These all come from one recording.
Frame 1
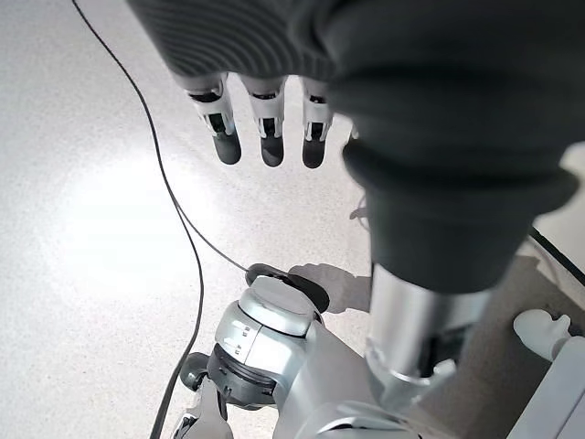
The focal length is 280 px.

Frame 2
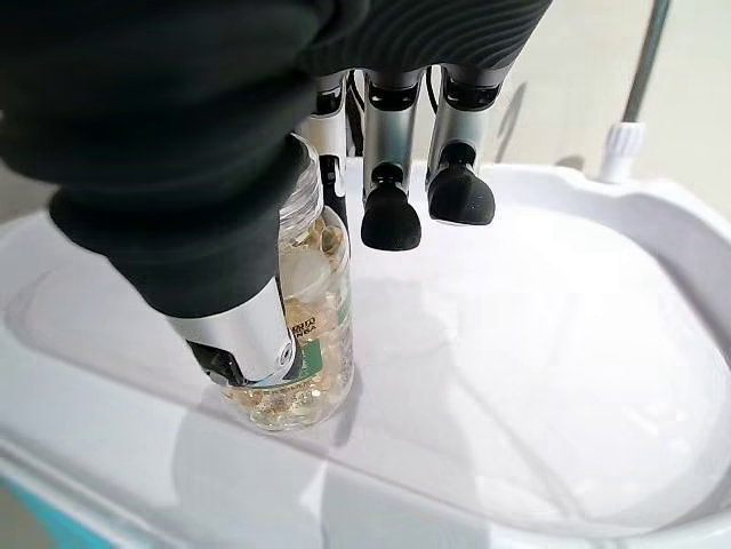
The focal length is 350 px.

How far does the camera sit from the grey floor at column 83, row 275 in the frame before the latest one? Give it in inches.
23.8 in
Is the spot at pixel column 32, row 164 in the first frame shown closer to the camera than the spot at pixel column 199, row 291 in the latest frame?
No
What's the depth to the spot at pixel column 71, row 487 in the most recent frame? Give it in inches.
5.9 in
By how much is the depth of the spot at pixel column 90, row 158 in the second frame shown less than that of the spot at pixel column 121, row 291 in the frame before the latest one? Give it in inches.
22.4 in
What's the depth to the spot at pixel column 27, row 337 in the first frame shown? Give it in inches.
23.2 in
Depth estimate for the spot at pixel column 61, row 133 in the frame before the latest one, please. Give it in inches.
24.2 in
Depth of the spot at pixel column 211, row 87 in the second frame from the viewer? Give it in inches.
1.6 in
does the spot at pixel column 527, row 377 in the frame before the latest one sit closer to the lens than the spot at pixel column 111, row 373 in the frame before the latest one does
No
